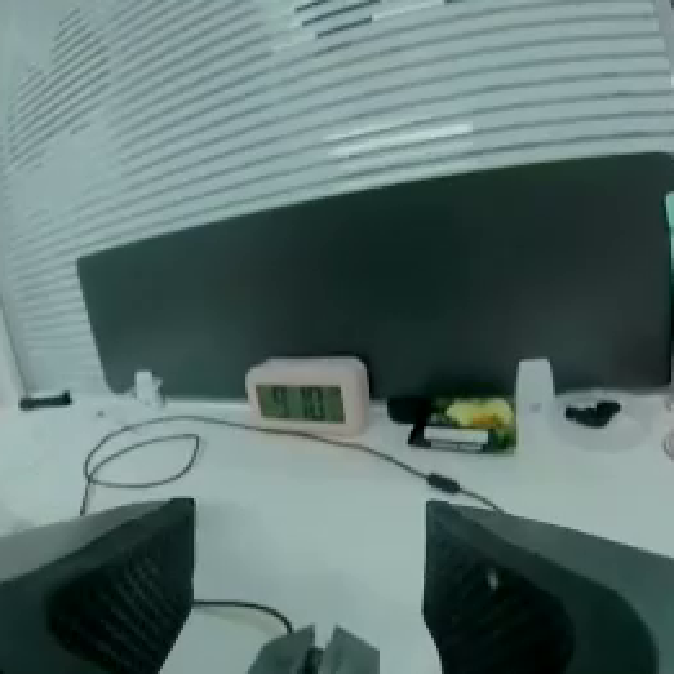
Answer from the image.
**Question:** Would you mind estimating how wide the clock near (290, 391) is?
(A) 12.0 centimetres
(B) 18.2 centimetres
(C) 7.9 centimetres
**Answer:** (C) 7.9 centimetres

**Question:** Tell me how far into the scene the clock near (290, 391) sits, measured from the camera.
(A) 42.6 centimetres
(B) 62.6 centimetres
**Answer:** (A) 42.6 centimetres

